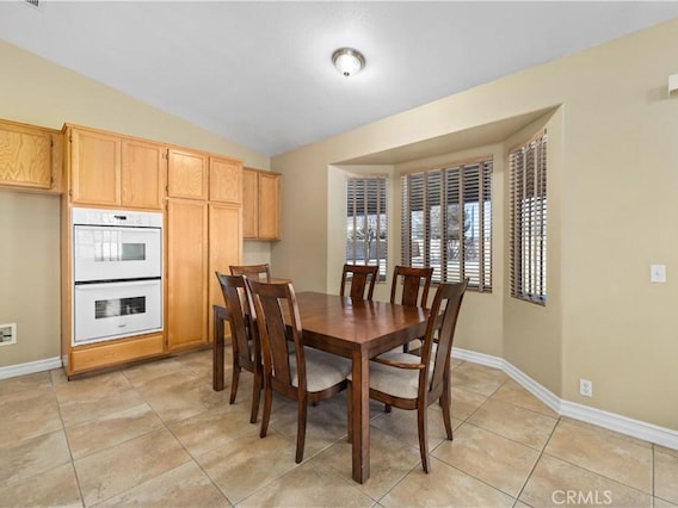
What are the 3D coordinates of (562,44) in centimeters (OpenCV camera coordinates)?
(159, -149, 222)

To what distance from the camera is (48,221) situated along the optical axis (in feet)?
11.1

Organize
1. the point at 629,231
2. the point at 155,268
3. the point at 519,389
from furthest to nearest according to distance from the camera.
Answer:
the point at 155,268, the point at 519,389, the point at 629,231

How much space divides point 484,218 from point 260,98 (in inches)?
108

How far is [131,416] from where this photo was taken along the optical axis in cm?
243

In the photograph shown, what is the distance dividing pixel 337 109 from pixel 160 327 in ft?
9.95

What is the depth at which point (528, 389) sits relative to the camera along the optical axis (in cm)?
273

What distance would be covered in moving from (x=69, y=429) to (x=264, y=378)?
1.41 m

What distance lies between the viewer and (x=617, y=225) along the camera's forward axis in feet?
6.95

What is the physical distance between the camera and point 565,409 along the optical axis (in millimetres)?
2312

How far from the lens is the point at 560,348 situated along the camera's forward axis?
2361 mm

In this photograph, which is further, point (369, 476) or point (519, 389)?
point (519, 389)

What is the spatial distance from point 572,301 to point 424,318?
46.2 inches

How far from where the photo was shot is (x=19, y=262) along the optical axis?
3243 mm

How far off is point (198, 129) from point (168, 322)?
251 cm

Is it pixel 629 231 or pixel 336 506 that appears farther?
pixel 629 231

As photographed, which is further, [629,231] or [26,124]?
[26,124]

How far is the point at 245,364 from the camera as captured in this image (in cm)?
245

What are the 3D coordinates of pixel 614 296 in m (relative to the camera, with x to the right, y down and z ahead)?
(1.90, 0.29, 2.14)

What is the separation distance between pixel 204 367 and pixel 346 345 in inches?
90.2

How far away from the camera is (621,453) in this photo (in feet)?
6.16

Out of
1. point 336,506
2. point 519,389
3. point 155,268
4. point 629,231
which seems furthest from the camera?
point 155,268

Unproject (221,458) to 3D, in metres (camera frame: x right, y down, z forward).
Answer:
(-0.69, 1.20, 1.93)
